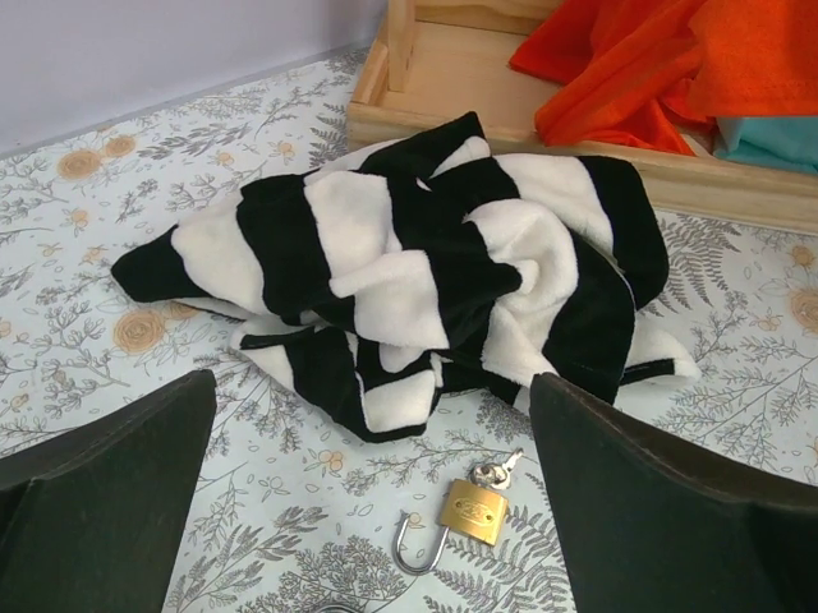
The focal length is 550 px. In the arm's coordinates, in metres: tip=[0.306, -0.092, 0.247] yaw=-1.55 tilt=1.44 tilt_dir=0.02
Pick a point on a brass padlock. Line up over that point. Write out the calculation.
Brass padlock: at (474, 511)
Going straight down, the gripper lands at: (383, 542)
Gap right in the image: about 0.058 m
Gap up in the image: about 0.016 m
Image right, in the arm's axes = (cos(yaw), sin(yaw)) = (cos(-1.55), sin(-1.55)) = (0.021, -1.000)
Image up, in the arm's axes = (-sin(yaw), cos(yaw)) = (1.000, 0.021)
Move = gap right * image right + gap up * image up = 0.058 * (0.021, -1.000) + 0.016 * (1.000, 0.021) = (0.017, -0.058) m
Target = tip + move = (0.306, -0.092) + (0.017, -0.058) = (0.323, -0.150) m
Length of the move = sqrt(0.017^2 + (-0.058)^2) = 0.060 m
Lined up before the move (within 0.02 m)? 0.060 >= 0.02, so no
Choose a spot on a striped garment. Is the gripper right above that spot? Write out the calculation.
Striped garment: at (432, 268)
Going straight down, the gripper lands at: (383, 542)
Gap right in the image: about 0.031 m
Gap up in the image: about 0.136 m
Image right, in the arm's axes = (cos(yaw), sin(yaw)) = (cos(-1.55), sin(-1.55)) = (0.021, -1.000)
Image up, in the arm's axes = (-sin(yaw), cos(yaw)) = (1.000, 0.021)
Move = gap right * image right + gap up * image up = 0.031 * (0.021, -1.000) + 0.136 * (1.000, 0.021) = (0.137, -0.028) m
Target = tip + move = (0.306, -0.092) + (0.137, -0.028) = (0.443, -0.120) m
Length of the move = sqrt(0.137^2 + (-0.028)^2) = 0.140 m
Lined up (within 0.02 m)? 0.140 >= 0.02, so no
